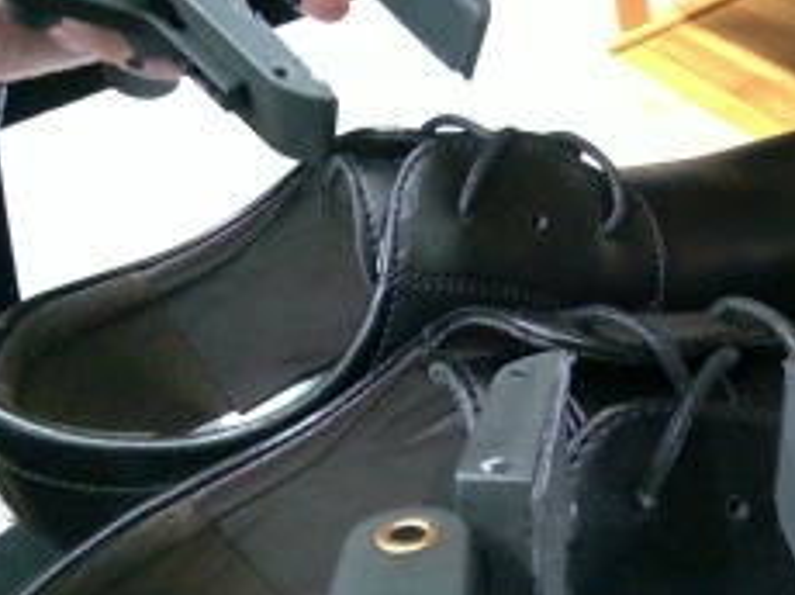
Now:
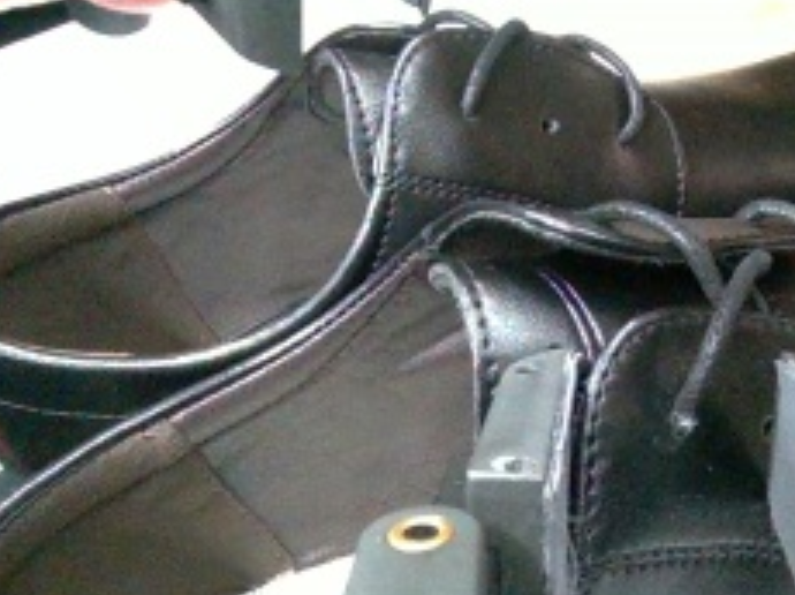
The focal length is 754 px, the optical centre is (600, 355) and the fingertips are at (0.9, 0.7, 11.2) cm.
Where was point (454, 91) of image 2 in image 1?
[451, 195]
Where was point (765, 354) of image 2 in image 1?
[729, 442]
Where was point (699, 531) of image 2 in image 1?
out of view
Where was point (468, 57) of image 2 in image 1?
[464, 162]
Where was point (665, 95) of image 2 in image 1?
[647, 183]
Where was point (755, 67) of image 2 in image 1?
[732, 154]
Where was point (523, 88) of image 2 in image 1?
[515, 189]
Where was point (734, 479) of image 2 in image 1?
[694, 554]
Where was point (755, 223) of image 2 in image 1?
[724, 318]
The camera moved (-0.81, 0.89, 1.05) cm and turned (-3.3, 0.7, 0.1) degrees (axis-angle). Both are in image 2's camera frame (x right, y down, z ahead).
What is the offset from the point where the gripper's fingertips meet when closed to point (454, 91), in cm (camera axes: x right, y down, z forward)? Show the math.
Same point in image 1: (451, 195)
Lens distortion: small
Without the rotation = (451, 195) rotated by (3.3, -0.7, -0.1) degrees = (439, 149)
Disparity in y = 149 - 91 = 58 px
Pixels from centre = 149 - 355 = -206 px
Depth = (focal length · move down - pixels from centre · move ahead) / disparity = (754 · 0.89 - (-206) · 1.05) / 58 = (671.06 - (-216.3)) / 58 = 887.36 / 58 = 15.3 cm
Right of the camera = (x - centre x) · depth / focal length = (454 - 600) · 15.3 / 754 = -3.0 cm
Down from the camera = (y - centre y) · depth / focal length = (91 - 355) · 15.3 / 754 = -5.4 cm
From the fingertips = (right, down, depth) - fingertips = (-3.0, -5.4, 15.3) - (0.9, 0.7, 11.2) = (-3.9, -6.1, 4.1) cm
Between the fingers? no
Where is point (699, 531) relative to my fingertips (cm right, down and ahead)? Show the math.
Same point in image 1: out of view, so can't triangulate
Depth ≈ 9.5 cm
Right of the camera = (x - centre x) · depth / focal length = (699 - 600) · 9.5 / 754 = 1.2 cm
Down from the camera = (y - centre y) · depth / focal length = (531 - 355) · 9.5 / 754 = 2.2 cm
From the fingertips = (right, down, depth) - fingertips = (1.2, 2.2, 9.5) - (0.9, 0.7, 11.2) = (0.3, 1.5, -1.7) cm
Between the fingers? yes
